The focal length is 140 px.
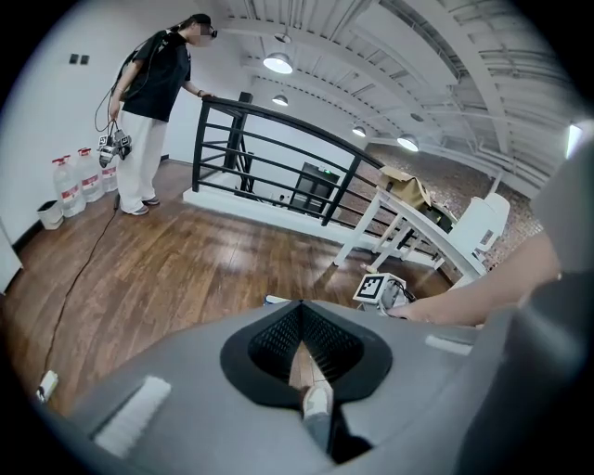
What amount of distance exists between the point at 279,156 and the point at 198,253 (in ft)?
17.496

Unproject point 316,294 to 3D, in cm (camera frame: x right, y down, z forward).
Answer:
(13.6, 42.2, 92.6)

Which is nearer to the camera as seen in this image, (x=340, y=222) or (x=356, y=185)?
(x=340, y=222)

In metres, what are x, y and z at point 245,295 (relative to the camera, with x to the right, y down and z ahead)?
(-0.297, 0.353, 0.739)

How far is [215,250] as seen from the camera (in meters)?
0.898

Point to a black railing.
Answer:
(270, 158)

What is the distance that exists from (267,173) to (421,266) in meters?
5.664

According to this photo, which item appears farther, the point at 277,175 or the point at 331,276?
the point at 277,175

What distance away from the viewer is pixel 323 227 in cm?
155.6

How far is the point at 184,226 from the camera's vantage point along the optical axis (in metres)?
0.939

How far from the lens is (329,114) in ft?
15.085

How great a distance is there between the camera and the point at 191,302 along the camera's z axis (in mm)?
576

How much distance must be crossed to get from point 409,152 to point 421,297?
4.595 m

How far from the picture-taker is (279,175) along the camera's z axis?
5.489 m

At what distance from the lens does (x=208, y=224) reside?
3.496 feet

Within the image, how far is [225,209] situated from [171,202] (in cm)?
56.1

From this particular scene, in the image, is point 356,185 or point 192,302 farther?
point 356,185

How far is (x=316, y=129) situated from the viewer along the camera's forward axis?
3.245ft
